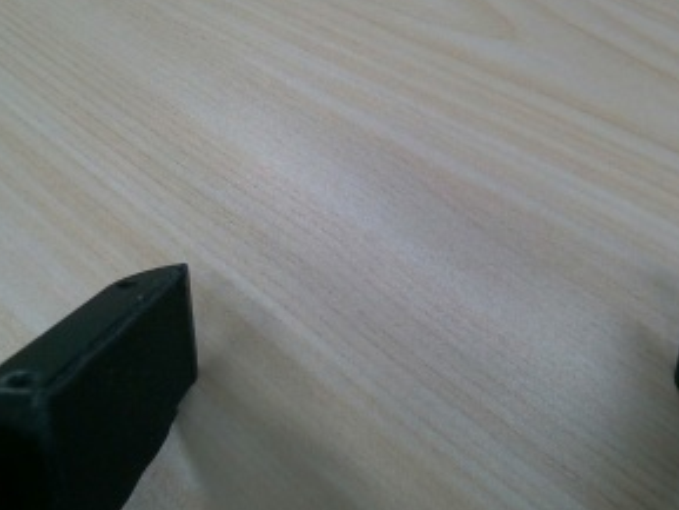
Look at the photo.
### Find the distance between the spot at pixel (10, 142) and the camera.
Around 13.3 cm.

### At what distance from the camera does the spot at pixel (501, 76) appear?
Its depth is about 13.1 cm.

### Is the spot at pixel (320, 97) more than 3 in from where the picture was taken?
Yes

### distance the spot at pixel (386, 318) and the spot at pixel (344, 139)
Estimated: 4.7 cm.

